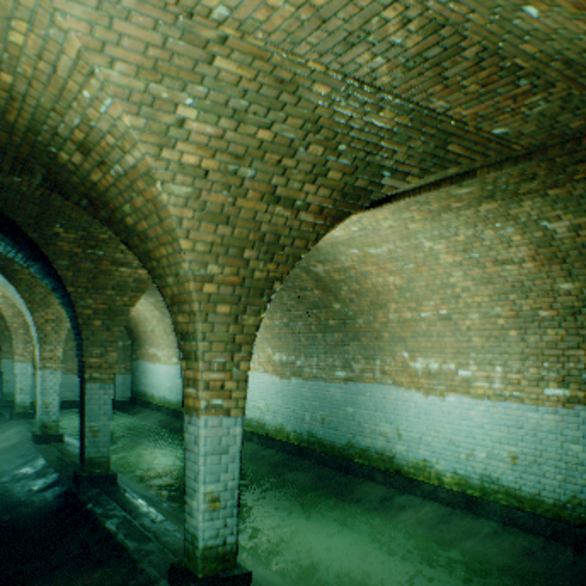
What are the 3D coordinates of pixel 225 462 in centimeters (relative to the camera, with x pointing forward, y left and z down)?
(527, 66, 171)

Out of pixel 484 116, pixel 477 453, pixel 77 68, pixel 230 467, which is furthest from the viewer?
pixel 477 453

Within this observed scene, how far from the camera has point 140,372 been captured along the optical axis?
23.4m

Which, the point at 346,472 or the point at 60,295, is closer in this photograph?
the point at 60,295

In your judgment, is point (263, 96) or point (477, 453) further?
point (477, 453)

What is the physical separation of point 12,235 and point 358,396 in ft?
21.9

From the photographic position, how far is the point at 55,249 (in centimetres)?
860

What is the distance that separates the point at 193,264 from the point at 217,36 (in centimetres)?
193

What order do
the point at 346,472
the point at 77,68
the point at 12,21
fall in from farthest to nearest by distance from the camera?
1. the point at 346,472
2. the point at 77,68
3. the point at 12,21

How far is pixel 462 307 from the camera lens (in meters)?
8.53

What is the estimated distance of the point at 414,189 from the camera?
6.34 m

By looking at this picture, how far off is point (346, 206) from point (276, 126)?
1189 millimetres

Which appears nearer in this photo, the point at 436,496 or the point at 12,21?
the point at 12,21

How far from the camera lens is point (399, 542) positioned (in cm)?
766

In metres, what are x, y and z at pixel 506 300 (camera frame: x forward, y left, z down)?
(7.80, -3.12, 0.15)

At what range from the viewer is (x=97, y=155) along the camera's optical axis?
15.7ft

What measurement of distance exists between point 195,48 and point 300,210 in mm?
1772

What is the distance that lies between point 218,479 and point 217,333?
1446 mm

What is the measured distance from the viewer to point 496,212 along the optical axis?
22.3ft

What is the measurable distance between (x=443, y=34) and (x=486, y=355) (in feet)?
19.2

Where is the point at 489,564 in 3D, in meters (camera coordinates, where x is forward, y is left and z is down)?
(6.73, -2.66, 3.67)

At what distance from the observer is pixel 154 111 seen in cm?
404

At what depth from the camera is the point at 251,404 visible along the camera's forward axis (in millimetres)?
14873
